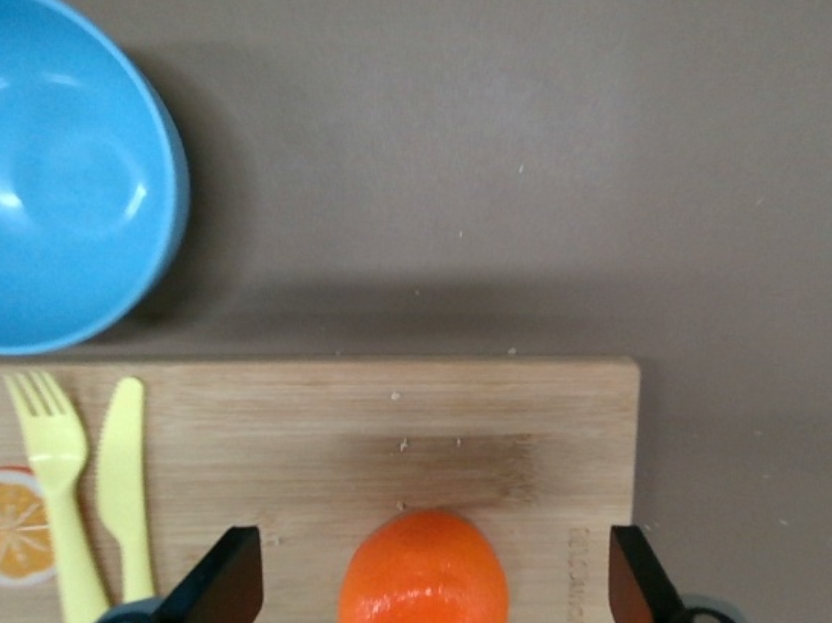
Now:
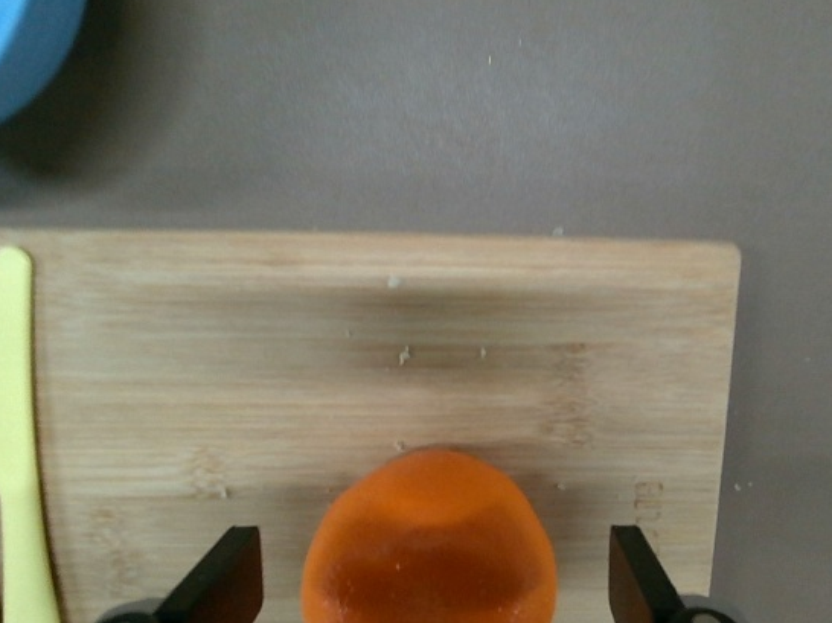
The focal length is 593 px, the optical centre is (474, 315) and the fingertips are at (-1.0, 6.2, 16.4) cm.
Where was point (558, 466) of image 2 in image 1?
[513, 518]
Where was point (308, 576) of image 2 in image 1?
[343, 599]
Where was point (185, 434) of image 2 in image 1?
[249, 501]
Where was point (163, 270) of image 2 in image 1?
[234, 390]
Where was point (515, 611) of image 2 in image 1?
[481, 621]
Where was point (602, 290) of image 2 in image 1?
[542, 397]
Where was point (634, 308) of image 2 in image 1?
[565, 409]
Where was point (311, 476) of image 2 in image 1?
[339, 528]
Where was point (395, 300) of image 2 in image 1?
[396, 407]
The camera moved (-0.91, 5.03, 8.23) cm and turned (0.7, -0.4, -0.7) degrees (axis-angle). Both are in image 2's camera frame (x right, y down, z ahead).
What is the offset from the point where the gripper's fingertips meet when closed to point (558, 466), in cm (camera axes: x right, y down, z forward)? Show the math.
Same point in image 1: (513, 518)
Lens distortion: small
Without the rotation = (513, 518) rotated by (-0.7, 0.4, 0.7) degrees = (515, 527)
Shift in y = 527 - 466 = 61 px
Pixels from centre = 527 - 315 = 212 px
Depth = (focal length × move down - pixels from centre × move ahead) / shift = (593 × 5.03 - 212 × 8.23) / 61 = (2982.79 - 1744.76) / 61 = 1238.03 / 61 = 20.3 cm
Right of the camera = (x - centre x) × depth / focal length = (558 - 474) × 20.3 / 593 = 2.9 cm
Down from the camera = (y - centre y) × depth / focal length = (466 - 315) × 20.3 / 593 = 5.2 cm
From the fingertips = (right, down, depth) - fingertips = (2.9, 5.2, 20.3) - (-1.0, 6.2, 16.4) = (3.9, -1.0, 3.9) cm
If I closed now, would that point be between the fingertips? no
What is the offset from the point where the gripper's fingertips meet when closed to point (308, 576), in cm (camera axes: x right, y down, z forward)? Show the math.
Same point in image 1: (343, 599)
Lens distortion: small
Without the rotation = (343, 599) rotated by (-0.7, 0.4, 0.7) degrees = (343, 606)
Shift in x = 343 - 308 = 35 px
Pixels from centre = 343 - 474 = -131 px
Depth = (focal length × move right - pixels from centre × move ahead) / shift = (593 × (-0.91) - (-131) × 8.23) / 35 = (-539.63 - (-1078.13)) / 35 = 538.5 / 35 = 15.4 cm
Right of the camera = (x - centre x) × depth / focal length = (308 - 474) × 15.4 / 593 = -4.3 cm
Down from the camera = (y - centre y) × depth / focal length = (576 - 315) × 15.4 / 593 = 6.8 cm
From the fingertips = (right, down, depth) - fingertips = (-4.3, 6.8, 15.4) - (-1.0, 6.2, 16.4) = (-3.3, 0.6, -1.0) cm
If I closed now, would that point be between the fingertips? maybe
